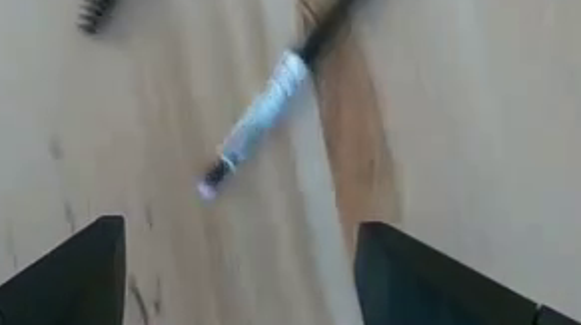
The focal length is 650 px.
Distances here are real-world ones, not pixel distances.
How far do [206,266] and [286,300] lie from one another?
0.069 ft

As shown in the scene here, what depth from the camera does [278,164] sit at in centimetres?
16.0

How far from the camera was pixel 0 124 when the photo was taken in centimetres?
14.7

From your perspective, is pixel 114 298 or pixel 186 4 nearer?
pixel 114 298

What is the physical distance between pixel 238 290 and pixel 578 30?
10.9cm

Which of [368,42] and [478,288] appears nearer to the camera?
[478,288]

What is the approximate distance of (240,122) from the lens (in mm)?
158

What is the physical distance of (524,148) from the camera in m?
0.172

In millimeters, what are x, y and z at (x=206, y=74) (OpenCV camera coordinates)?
(-21, -22, 158)

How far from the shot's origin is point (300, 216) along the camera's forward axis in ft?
0.526

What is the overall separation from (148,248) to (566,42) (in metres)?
0.118

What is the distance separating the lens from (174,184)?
15.5 cm

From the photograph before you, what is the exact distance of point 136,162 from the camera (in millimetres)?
153

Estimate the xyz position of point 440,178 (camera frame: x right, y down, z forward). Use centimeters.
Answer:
(3.6, 0.4, 16.7)

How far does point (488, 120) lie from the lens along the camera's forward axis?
0.171 meters

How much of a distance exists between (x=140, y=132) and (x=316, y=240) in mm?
50

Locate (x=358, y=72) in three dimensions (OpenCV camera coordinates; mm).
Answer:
(16, -22, 165)

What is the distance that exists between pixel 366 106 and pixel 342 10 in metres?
0.025

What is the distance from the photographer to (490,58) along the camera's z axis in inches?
6.76
